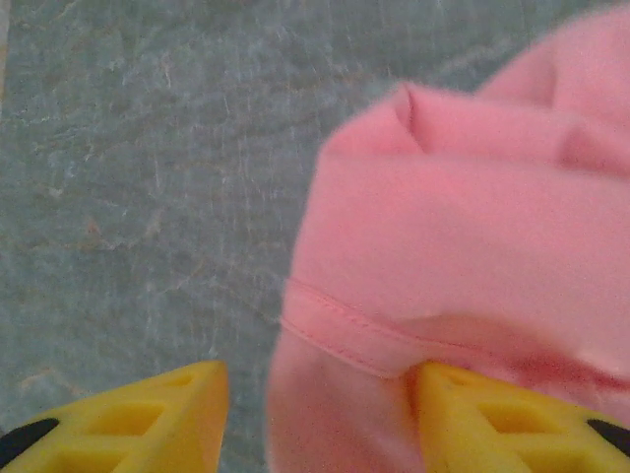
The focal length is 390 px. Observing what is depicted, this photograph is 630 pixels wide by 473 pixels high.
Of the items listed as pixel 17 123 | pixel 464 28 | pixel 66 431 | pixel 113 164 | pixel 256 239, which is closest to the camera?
pixel 66 431

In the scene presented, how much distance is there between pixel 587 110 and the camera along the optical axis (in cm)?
11.4

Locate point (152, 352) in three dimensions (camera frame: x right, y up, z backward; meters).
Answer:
(-0.120, -0.086, -0.276)

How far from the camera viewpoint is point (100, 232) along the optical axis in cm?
29.8

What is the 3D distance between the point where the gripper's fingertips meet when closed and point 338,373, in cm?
0.5

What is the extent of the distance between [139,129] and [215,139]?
0.240 ft

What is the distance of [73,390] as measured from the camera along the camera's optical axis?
1.095ft

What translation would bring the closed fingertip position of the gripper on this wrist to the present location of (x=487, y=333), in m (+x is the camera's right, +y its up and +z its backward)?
(0.041, 0.010, -0.002)

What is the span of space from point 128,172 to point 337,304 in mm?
236

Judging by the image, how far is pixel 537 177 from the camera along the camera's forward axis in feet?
0.316

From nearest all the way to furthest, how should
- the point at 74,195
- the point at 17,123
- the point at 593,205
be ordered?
the point at 593,205, the point at 74,195, the point at 17,123

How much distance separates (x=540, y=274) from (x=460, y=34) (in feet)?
0.383

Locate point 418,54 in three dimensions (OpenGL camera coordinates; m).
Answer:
(0.044, 0.079, -0.170)

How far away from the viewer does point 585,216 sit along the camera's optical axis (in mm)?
92

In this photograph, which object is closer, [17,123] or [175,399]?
[175,399]

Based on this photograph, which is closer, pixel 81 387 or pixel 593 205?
pixel 593 205

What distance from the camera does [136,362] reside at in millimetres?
286

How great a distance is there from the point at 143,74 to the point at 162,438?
0.264 m

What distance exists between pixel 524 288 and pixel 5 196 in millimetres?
457

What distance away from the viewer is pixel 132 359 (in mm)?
287

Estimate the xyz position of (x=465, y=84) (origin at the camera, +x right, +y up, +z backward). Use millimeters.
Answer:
(62, 63, -161)

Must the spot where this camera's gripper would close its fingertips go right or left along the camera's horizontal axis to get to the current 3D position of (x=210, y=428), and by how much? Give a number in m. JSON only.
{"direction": "left", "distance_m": 0.023}

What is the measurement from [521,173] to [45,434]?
112 millimetres

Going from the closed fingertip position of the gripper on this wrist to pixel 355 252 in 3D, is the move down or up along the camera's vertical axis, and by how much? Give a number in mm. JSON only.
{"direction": "up", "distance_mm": 30}

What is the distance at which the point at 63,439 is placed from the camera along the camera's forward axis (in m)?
0.059

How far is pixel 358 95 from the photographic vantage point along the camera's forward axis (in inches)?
7.29

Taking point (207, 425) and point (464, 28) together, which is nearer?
point (207, 425)
